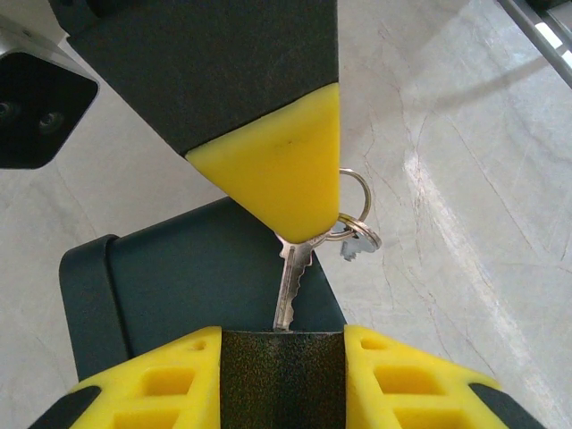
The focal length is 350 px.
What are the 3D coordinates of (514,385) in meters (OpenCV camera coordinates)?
(0.135, 0.098, 0.200)

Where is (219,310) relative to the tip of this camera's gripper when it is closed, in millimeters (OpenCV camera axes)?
(-19, -8, 9)

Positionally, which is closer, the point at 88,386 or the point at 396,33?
the point at 88,386

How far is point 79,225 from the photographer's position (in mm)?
250

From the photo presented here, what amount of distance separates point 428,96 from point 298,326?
0.230 meters

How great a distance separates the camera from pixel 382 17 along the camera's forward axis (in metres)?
0.288

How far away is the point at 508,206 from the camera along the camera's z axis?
233 mm

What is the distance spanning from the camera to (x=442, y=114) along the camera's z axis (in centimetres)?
25.6

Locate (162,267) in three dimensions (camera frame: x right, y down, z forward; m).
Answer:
(-0.037, 0.016, 0.109)

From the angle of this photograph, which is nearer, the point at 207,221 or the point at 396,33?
the point at 207,221

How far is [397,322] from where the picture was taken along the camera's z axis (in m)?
0.215

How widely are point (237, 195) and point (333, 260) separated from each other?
16.1 cm

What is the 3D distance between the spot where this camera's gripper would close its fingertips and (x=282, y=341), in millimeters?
12

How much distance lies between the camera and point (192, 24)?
0.214 ft

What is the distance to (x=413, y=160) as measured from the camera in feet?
0.811

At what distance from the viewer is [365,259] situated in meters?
0.228

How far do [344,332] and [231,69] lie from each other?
6.5cm

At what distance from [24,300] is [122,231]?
7.9 cm

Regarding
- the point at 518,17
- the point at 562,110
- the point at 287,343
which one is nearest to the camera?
the point at 287,343

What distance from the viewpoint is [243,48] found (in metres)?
0.066

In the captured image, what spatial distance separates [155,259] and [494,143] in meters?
0.244

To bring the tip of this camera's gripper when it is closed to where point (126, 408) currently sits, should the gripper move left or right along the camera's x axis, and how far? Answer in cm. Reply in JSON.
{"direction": "left", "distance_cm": 2.6}

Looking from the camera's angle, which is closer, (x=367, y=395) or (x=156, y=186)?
(x=367, y=395)

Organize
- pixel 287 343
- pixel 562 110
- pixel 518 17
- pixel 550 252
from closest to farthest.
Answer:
pixel 287 343 → pixel 550 252 → pixel 562 110 → pixel 518 17

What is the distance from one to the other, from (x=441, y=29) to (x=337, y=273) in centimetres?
21.5

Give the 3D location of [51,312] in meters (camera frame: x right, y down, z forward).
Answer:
(-0.153, 0.065, 0.232)

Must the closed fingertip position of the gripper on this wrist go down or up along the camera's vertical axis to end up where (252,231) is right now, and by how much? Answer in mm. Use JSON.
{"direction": "up", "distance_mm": 30}
